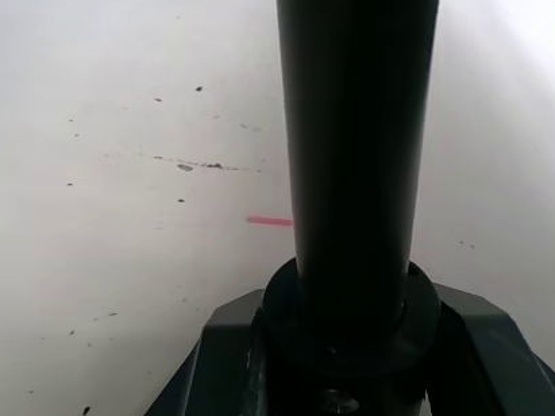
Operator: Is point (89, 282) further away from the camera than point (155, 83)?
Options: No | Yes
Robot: No
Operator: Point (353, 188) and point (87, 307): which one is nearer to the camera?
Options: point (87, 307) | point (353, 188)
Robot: point (353, 188)
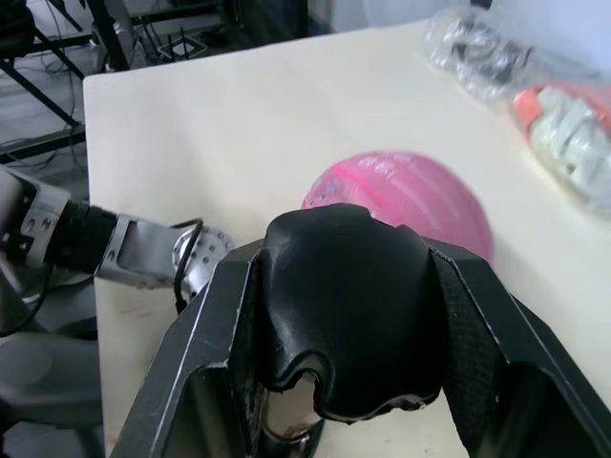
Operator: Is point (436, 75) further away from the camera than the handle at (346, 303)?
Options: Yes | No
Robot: Yes
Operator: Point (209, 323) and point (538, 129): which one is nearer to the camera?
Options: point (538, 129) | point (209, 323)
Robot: point (209, 323)
